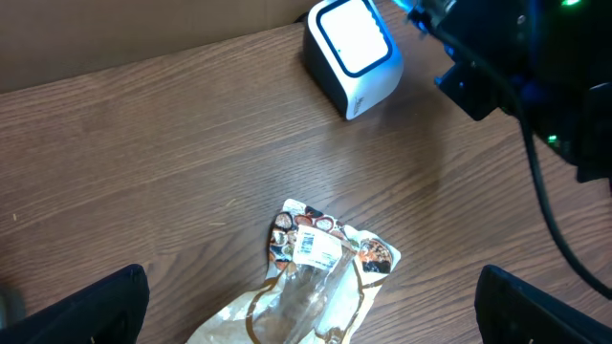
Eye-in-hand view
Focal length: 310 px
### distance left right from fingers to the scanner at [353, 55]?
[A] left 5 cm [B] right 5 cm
B

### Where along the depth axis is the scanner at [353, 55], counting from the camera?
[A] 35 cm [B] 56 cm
A

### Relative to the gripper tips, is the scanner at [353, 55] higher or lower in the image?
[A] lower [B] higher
B

